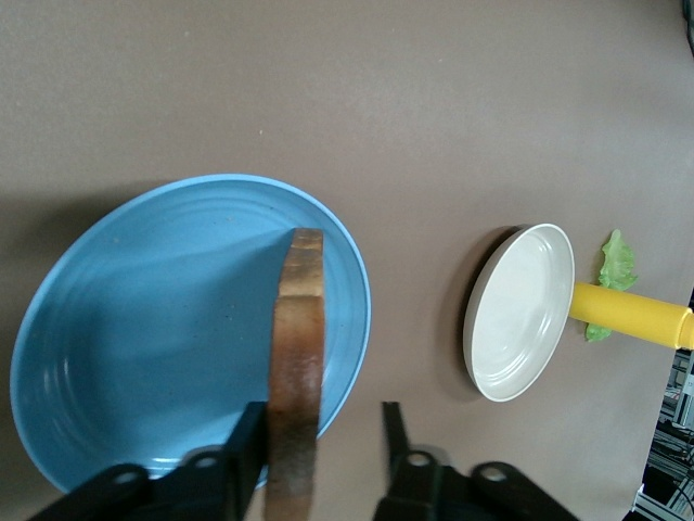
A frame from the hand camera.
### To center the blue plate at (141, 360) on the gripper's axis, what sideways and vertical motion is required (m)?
0.101 m left / 0.006 m up

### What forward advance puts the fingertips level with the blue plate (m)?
0.060 m

